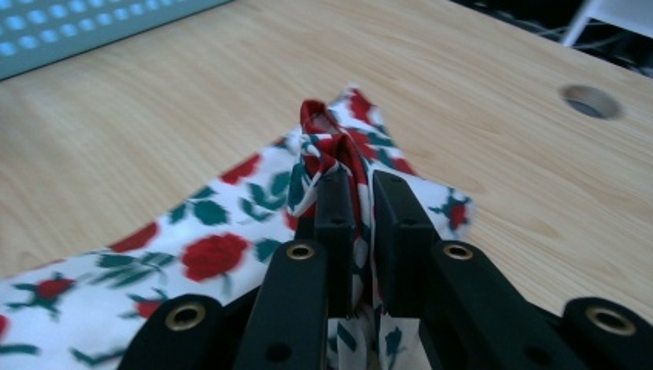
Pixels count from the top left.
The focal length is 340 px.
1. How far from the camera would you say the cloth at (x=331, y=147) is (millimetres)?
129
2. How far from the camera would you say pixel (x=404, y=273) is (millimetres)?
78
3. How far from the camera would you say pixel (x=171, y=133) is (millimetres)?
241
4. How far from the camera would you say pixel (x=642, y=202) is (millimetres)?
225
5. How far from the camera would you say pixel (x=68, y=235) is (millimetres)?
186
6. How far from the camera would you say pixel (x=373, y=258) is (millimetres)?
93
